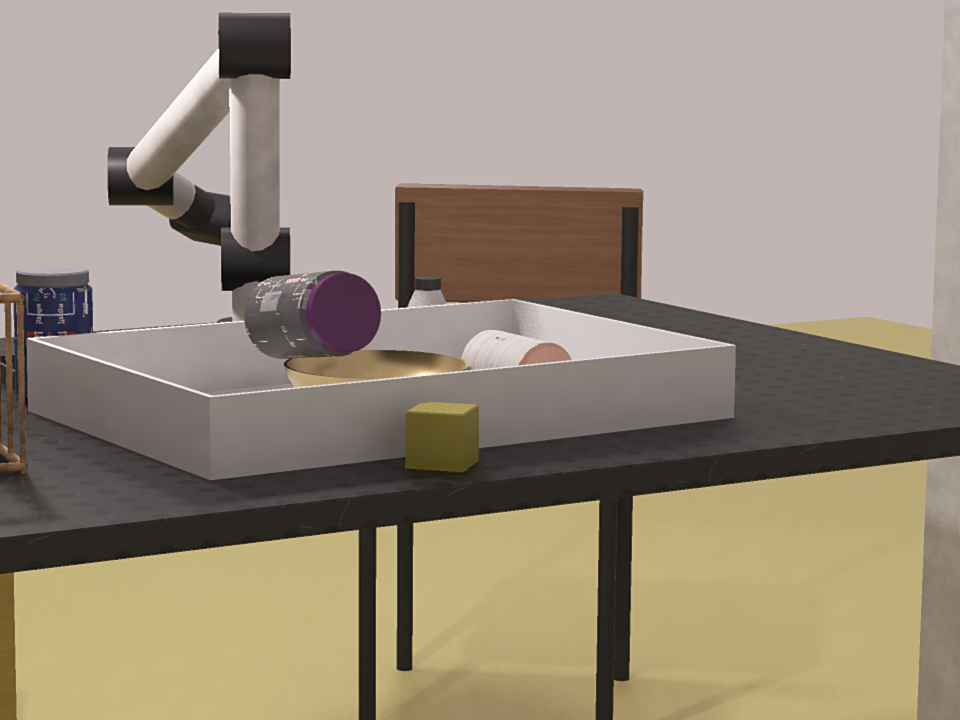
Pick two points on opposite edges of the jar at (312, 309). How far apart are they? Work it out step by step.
True span: about 8.2 cm
Opposite edges: (309, 273), (316, 356)
Span in pixels = sqrt((316 - 309)^2 + (356 - 273)^2) = 83 px
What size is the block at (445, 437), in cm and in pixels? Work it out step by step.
True span: about 6.9 cm
Opposite edges: (405, 437), (478, 437)
Span in pixels = 478 - 405 = 73 px
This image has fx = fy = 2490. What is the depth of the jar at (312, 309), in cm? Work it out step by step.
Depth = focal length * true span / span in pixels = 2490 * 8.2 / 83 = 246.0 cm
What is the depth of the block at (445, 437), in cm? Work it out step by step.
Depth = focal length * true span / span in pixels = 2490 * 6.9 / 73 = 235.4 cm
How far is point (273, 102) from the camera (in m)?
2.827
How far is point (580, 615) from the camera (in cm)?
472.9
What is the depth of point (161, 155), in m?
3.038
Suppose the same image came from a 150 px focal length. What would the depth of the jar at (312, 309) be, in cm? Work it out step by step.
Depth = focal length * true span / span in pixels = 150 * 8.2 / 83 = 14.8 cm
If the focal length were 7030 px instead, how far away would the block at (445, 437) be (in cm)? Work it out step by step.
Depth = focal length * true span / span in pixels = 7030 * 6.9 / 73 = 664.5 cm
